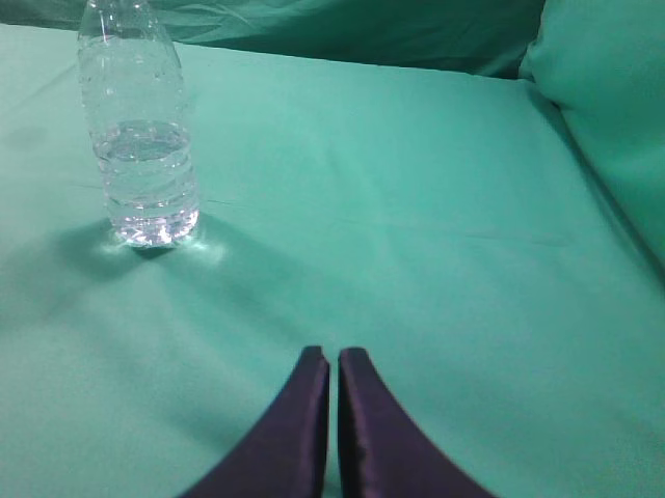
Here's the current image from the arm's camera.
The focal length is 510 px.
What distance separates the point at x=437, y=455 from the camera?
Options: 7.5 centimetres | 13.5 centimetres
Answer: 7.5 centimetres
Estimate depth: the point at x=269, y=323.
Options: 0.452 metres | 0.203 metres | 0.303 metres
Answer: 0.303 metres
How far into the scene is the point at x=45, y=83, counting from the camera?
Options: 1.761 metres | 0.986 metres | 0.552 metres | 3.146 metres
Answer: 0.552 metres
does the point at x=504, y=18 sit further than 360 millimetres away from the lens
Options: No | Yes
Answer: Yes
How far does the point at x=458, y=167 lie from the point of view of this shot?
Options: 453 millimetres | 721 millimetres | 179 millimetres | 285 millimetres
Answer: 453 millimetres
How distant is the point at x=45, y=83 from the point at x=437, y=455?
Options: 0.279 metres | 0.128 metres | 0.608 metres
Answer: 0.608 metres
